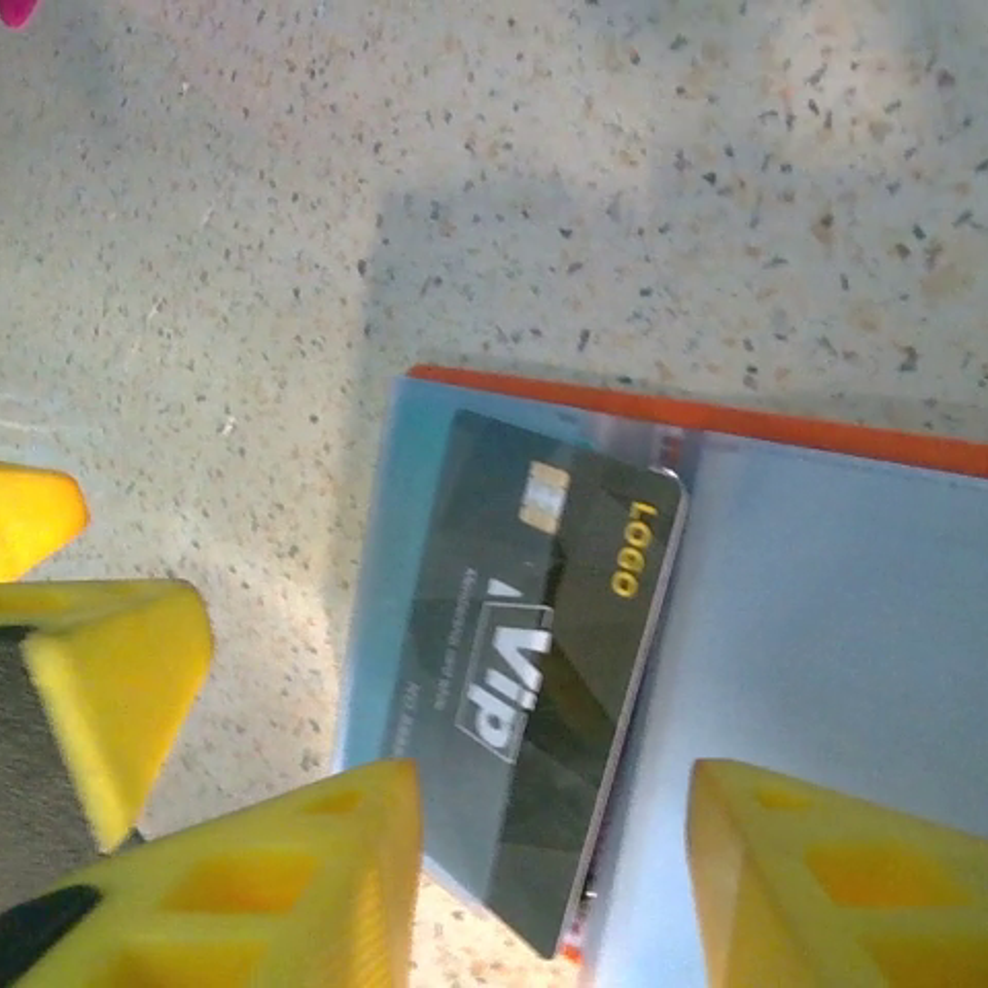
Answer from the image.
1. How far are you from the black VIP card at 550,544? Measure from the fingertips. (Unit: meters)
Roughly 0.053 m.
